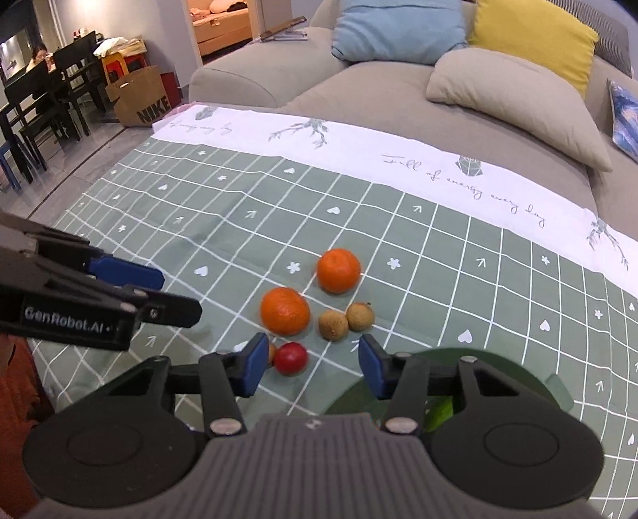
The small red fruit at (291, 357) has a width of 1.1 in.
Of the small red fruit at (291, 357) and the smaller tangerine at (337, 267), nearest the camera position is the small red fruit.
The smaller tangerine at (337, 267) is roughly 1.6 in across.
